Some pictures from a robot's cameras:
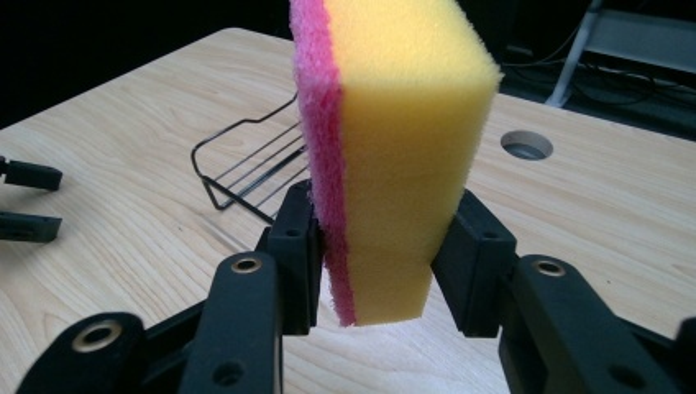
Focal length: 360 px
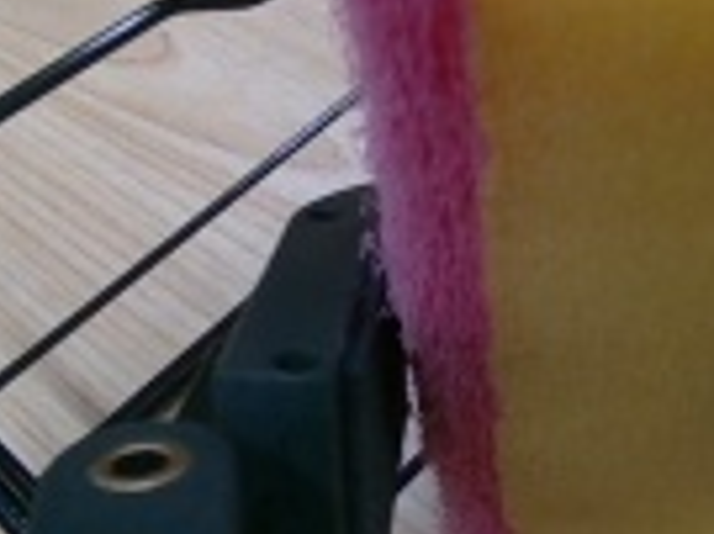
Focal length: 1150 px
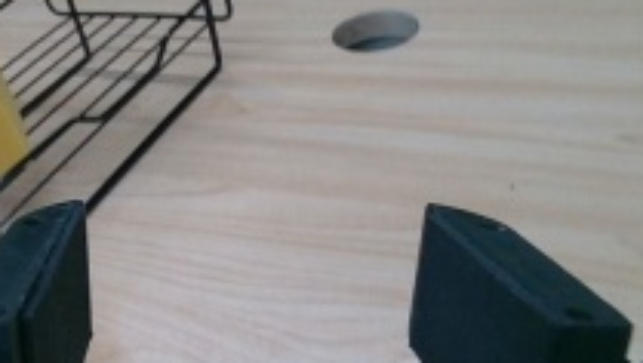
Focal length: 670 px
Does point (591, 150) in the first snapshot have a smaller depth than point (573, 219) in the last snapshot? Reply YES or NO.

NO

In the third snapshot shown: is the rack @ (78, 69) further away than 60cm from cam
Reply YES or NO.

NO

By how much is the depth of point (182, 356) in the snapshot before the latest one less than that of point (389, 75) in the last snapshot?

16.6cm

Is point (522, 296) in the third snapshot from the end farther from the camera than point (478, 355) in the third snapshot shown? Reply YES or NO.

NO

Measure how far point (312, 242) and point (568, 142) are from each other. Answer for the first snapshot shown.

about 37.2cm

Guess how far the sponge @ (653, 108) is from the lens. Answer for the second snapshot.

about 4.8cm

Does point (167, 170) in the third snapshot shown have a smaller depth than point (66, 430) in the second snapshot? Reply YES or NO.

NO

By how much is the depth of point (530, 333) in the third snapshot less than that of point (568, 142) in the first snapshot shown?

28.2cm

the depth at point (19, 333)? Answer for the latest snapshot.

about 6.6cm

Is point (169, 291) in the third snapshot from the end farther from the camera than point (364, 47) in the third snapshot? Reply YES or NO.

NO

